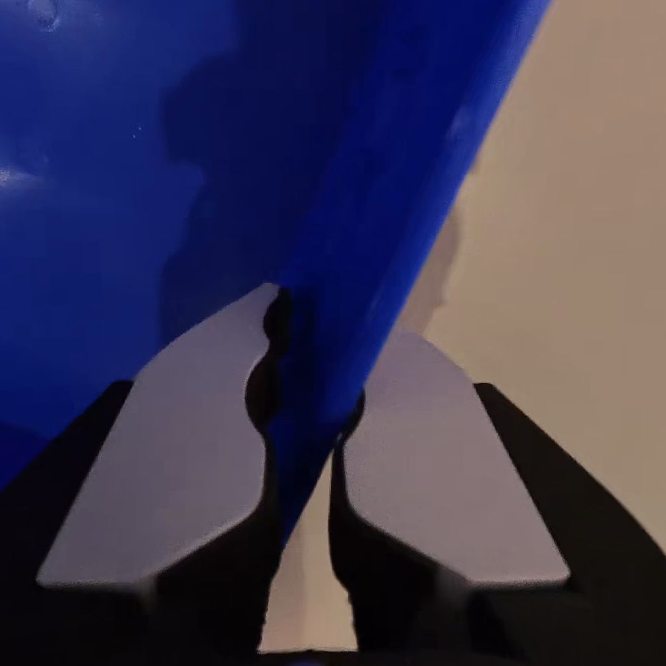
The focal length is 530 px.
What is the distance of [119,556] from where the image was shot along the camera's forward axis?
0.066m

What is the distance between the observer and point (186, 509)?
0.238 ft

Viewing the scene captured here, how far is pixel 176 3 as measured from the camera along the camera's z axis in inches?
5.78

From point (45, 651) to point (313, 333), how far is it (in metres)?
0.078

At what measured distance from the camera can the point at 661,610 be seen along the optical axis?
0.063 meters

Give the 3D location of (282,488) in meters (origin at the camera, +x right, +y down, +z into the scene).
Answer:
(-0.012, 0.033, 0.114)

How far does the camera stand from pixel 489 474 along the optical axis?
8.0cm

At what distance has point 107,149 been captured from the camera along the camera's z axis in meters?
0.169

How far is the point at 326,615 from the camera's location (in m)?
0.297

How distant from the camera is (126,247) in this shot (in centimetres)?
18.6

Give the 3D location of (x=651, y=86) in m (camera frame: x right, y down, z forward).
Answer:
(0.088, -0.069, 0.152)

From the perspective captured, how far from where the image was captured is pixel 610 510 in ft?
0.246

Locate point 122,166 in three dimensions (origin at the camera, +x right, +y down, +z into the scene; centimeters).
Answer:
(-7.1, -5.5, 17.1)
